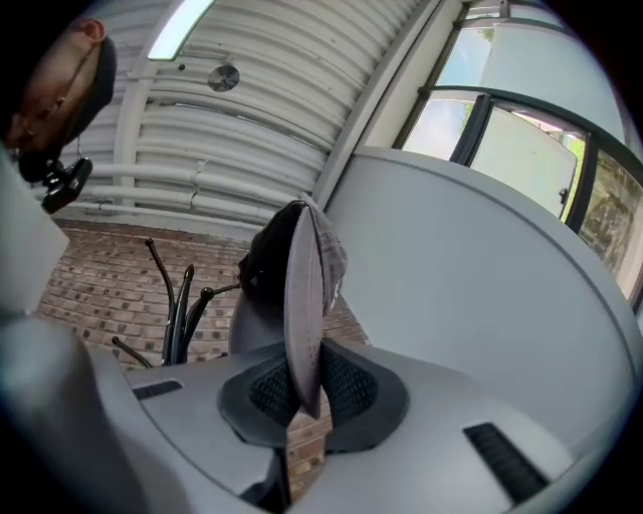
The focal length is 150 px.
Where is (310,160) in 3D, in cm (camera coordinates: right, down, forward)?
(-9.1, -107.8, 143.1)

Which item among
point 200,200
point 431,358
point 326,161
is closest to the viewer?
point 431,358

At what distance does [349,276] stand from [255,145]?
1477mm

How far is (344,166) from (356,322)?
4.859 feet

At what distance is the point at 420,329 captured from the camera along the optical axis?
30.29 inches

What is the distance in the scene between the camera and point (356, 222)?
130.9cm

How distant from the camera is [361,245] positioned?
123.8 centimetres

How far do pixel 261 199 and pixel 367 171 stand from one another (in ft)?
3.15

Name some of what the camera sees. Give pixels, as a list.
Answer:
- brim (301,300)

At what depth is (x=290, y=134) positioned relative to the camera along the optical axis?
120.6 cm

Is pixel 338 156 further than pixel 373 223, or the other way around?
pixel 338 156

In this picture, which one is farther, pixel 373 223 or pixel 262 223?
pixel 262 223

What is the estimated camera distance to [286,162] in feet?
4.45

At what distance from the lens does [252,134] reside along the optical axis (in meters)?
1.07

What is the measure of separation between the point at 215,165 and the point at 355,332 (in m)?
1.83

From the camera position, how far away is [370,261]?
1143 millimetres

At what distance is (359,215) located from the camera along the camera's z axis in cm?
128.9

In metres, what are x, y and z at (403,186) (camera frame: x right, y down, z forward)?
(0.597, -0.542, 0.940)
